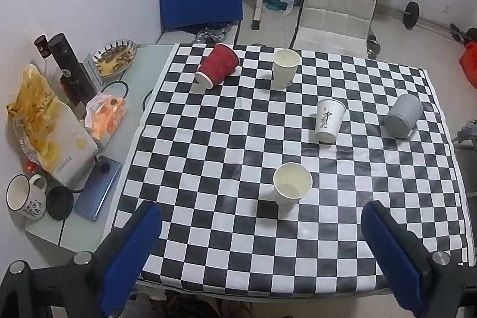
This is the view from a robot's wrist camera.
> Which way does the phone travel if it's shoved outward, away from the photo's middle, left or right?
left
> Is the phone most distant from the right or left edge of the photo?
right
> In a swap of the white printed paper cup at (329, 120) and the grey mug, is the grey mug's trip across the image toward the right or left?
left
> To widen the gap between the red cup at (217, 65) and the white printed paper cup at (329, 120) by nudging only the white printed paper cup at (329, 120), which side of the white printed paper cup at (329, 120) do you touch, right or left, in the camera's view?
left
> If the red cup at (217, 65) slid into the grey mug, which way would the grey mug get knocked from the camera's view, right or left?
right
